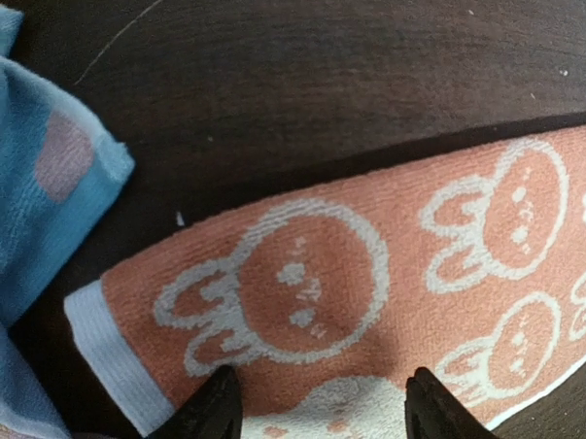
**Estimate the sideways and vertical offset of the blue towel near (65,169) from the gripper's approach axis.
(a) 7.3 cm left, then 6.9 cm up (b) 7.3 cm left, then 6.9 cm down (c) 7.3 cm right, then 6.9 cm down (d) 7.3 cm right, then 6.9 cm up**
a

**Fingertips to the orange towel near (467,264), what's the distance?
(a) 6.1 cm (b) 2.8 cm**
a

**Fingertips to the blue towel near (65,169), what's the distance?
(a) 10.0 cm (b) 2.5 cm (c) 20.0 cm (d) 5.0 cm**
a

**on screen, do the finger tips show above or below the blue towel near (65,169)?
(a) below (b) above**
a

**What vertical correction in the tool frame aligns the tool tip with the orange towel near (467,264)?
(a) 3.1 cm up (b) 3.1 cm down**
a

